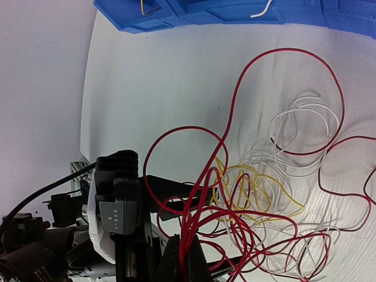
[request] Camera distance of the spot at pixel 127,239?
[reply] 5.9 inches
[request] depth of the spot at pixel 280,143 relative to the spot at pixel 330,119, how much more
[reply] 1.5 inches
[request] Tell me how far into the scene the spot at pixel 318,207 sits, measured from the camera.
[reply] 6.3 inches
